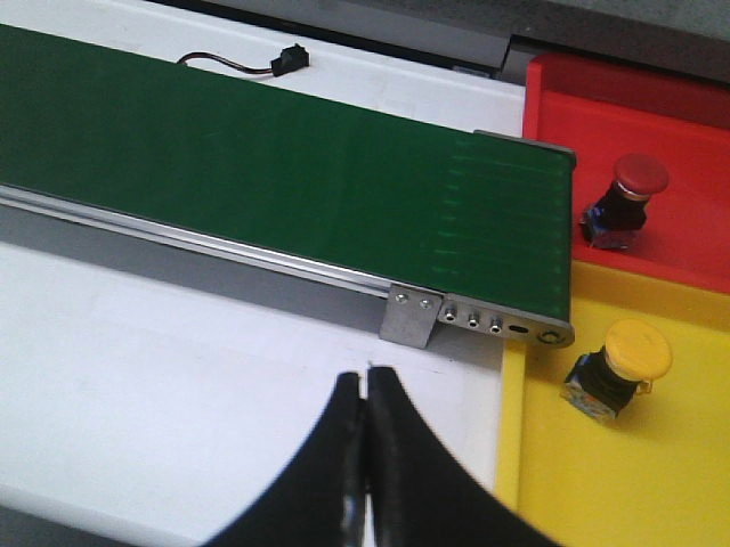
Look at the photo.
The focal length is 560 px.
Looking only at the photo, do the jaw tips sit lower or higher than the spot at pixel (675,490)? Higher
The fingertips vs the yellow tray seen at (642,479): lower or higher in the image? Higher
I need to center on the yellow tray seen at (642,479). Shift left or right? Right
